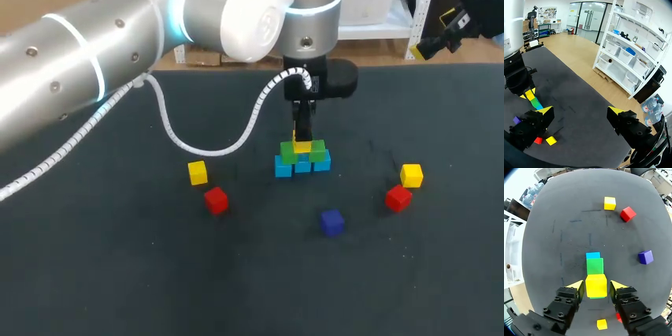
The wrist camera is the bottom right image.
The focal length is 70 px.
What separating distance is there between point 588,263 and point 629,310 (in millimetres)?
99

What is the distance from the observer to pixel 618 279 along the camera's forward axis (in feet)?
0.576

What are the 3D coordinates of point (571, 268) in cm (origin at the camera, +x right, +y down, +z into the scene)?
(-4.4, 4.3, 19.3)

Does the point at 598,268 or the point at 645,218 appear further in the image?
the point at 645,218

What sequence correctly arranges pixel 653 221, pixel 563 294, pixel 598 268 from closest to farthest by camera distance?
pixel 563 294 → pixel 598 268 → pixel 653 221

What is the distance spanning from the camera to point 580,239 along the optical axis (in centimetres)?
19.4

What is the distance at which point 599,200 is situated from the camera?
0.196 meters

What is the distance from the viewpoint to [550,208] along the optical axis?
0.715ft

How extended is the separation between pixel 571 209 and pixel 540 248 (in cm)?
16.1

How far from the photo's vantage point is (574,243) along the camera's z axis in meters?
0.196

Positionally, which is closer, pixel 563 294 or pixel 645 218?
pixel 563 294

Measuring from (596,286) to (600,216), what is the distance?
18.2 cm

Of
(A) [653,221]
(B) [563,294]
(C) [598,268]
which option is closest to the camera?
(B) [563,294]

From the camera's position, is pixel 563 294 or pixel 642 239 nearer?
pixel 563 294

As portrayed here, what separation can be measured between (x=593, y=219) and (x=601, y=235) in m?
0.051

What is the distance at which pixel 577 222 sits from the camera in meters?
0.199

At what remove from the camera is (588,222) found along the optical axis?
195 mm

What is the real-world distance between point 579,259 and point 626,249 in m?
0.130

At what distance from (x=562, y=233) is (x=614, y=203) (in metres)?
0.169

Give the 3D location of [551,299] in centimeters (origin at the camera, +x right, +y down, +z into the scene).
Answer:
(-13.2, 16.1, 19.6)

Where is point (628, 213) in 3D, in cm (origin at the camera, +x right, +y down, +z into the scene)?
(10.2, -10.4, 15.2)

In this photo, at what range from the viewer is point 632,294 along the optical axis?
6.1 cm

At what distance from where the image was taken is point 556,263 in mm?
199
